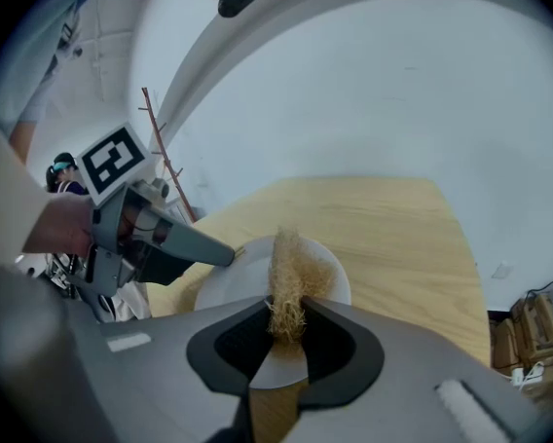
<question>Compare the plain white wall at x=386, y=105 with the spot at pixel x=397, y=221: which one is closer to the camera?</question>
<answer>the spot at pixel x=397, y=221</answer>
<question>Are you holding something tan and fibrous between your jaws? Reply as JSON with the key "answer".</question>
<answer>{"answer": "yes"}</answer>
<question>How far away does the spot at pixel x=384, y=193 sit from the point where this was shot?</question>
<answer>approx. 28.1 cm</answer>
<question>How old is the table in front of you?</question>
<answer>Can't tell from the photo</answer>
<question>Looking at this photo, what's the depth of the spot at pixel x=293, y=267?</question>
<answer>approx. 10.7 cm</answer>
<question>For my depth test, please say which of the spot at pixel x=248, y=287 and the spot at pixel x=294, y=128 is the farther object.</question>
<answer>the spot at pixel x=294, y=128</answer>
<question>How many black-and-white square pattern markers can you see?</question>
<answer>One</answer>
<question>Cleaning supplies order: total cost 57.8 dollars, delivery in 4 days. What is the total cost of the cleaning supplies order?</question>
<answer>57.8 dollars</answer>
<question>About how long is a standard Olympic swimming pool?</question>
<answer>50 metres</answer>
